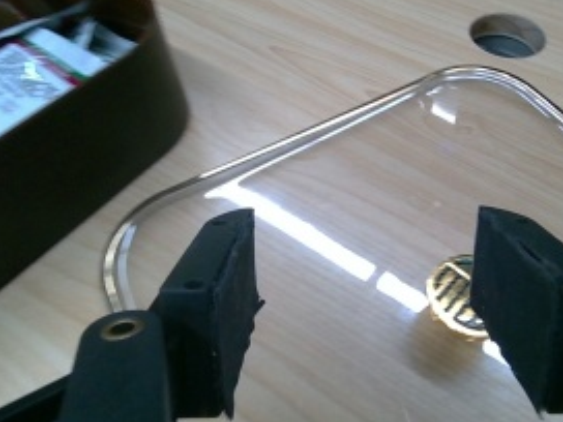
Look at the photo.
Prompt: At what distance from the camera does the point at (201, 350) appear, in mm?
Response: 72 millimeters

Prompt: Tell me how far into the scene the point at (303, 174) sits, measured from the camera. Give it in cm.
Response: 23.6 centimeters

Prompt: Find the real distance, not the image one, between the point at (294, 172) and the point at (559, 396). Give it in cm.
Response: 18.1 centimeters

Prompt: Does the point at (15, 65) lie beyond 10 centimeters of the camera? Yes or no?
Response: yes

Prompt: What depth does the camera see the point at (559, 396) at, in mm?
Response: 68 millimeters

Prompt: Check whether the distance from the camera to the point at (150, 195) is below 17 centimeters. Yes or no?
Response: no

